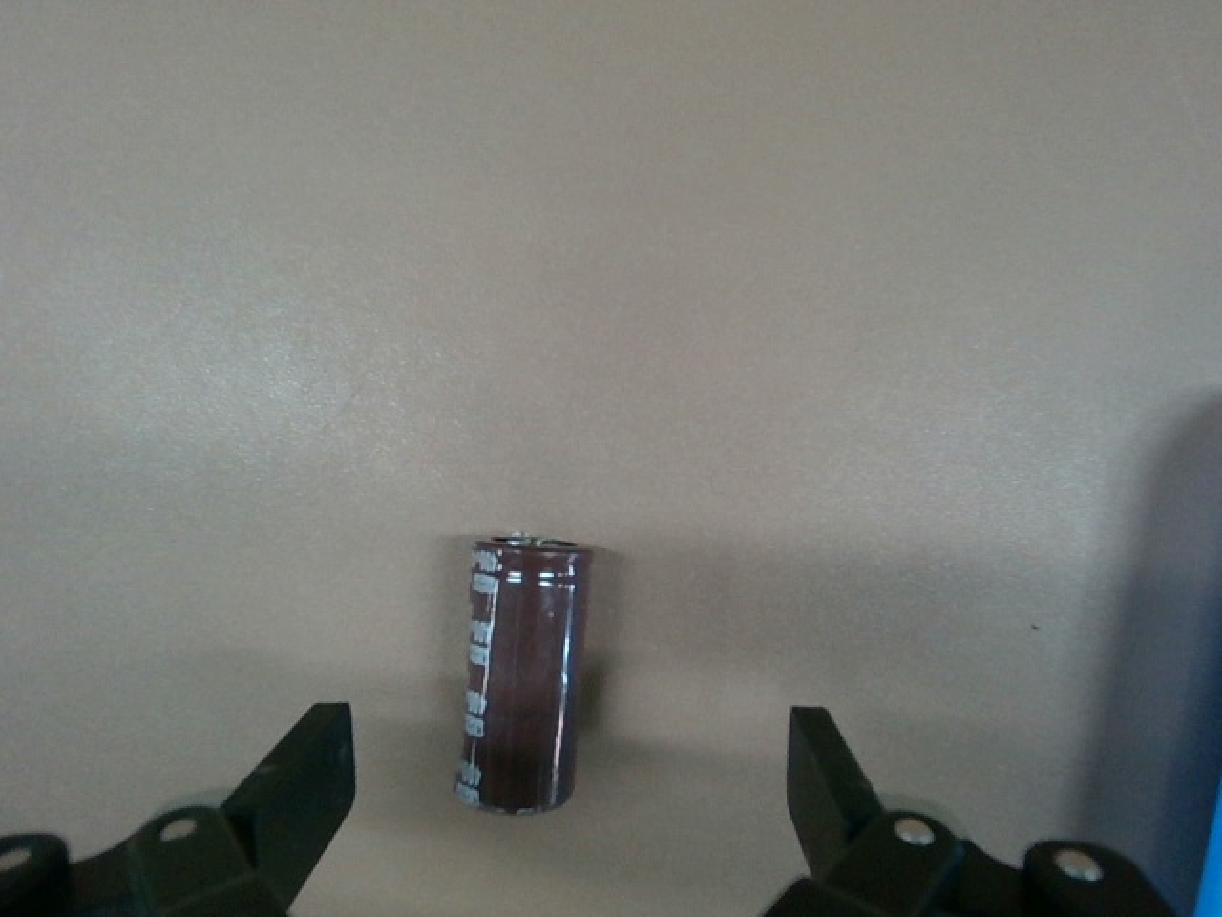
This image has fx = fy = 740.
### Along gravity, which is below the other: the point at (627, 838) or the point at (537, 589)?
The point at (627, 838)

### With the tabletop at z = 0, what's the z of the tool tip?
3.3cm

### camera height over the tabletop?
19.9cm

